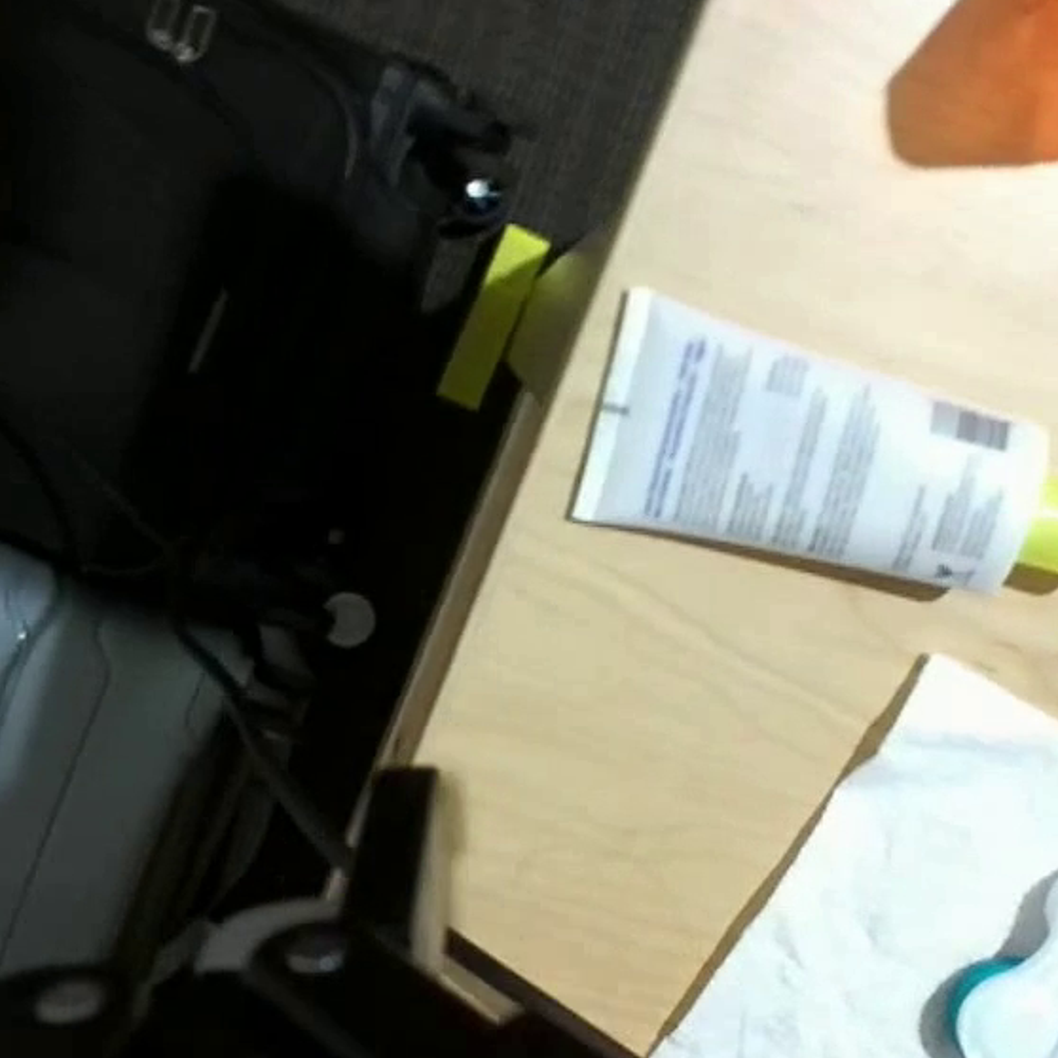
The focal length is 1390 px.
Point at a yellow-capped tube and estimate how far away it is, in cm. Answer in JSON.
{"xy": [842, 444], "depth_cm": 30.5}
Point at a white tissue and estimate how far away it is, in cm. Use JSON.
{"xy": [804, 947], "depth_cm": 35.3}
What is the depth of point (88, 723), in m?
0.907
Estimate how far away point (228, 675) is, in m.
0.912
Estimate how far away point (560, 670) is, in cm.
33.5
